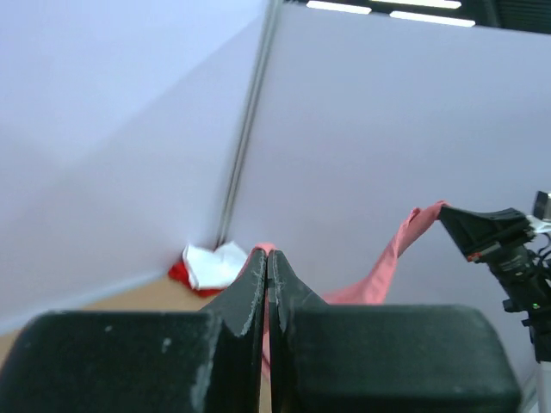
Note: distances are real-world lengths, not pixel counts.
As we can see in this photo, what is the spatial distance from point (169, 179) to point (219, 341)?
3.376ft

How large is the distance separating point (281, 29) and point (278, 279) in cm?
112.9

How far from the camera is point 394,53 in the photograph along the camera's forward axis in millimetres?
884

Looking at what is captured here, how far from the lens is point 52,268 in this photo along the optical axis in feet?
2.758

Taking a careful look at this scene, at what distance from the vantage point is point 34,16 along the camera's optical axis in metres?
0.606

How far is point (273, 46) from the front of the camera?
42.87 inches

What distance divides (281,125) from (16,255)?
0.797 metres

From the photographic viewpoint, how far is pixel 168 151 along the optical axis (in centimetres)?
96.5

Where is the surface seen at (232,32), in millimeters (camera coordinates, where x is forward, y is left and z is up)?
(959, 127, 503)

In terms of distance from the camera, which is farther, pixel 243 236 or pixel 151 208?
pixel 243 236

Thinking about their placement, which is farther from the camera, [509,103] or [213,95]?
[213,95]

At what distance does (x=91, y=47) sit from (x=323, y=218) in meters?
0.745

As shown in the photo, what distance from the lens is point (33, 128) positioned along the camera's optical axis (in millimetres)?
678

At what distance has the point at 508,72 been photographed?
755mm

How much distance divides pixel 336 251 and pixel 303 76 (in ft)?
1.813

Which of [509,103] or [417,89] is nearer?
[509,103]

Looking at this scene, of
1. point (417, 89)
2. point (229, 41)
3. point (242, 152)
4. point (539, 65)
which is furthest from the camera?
point (242, 152)

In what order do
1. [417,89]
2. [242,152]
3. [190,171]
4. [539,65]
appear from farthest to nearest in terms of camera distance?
[242,152], [190,171], [417,89], [539,65]

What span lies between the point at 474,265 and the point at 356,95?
54.2 centimetres

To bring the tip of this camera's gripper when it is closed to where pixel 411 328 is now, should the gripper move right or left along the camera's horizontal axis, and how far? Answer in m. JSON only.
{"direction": "right", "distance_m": 0.017}

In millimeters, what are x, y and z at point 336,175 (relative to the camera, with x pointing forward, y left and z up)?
(1021, -180, 100)

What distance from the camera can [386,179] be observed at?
933 millimetres

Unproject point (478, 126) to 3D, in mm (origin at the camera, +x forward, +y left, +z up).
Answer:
(797, -480, 196)

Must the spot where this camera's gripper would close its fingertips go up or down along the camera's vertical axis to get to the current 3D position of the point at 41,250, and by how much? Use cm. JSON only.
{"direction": "down", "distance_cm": 8.3}

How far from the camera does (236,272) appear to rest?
44.54 inches

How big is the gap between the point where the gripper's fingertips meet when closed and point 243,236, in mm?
1147

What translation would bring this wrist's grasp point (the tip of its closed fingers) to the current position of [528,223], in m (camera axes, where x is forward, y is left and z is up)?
(0.328, -0.363, -0.003)
